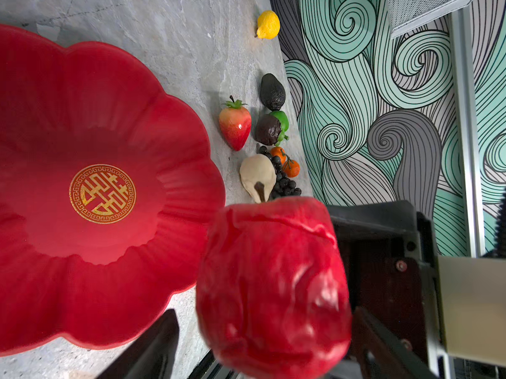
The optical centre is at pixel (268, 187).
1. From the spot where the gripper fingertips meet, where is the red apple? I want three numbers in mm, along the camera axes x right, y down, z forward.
(3, -22, -20)
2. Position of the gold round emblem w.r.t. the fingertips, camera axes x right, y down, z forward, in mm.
(-171, -52, 131)
